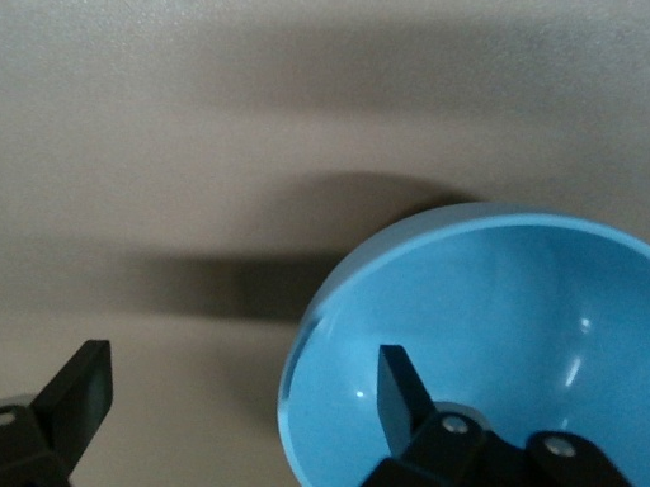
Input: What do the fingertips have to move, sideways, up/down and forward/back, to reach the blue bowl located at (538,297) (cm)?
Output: Right by 11.4 centimeters, up by 1.7 centimeters and forward by 3.0 centimeters
